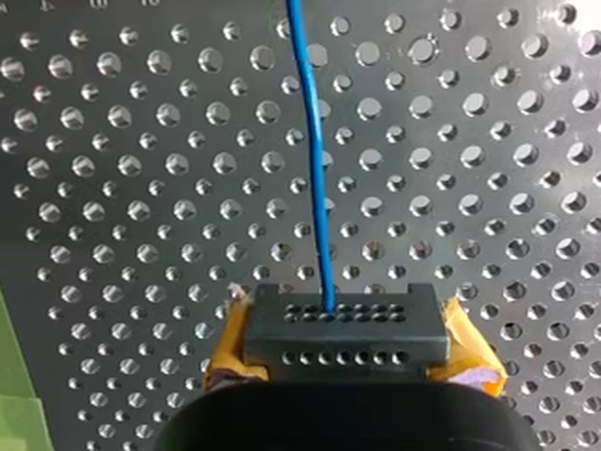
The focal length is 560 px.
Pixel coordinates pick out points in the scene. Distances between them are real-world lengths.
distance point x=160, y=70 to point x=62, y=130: 0.050 m.
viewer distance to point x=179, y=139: 0.234 m.
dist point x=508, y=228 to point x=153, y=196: 0.149 m.
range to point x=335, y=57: 0.214 m.
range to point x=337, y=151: 0.227 m.
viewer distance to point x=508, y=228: 0.229 m.
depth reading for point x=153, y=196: 0.245 m.
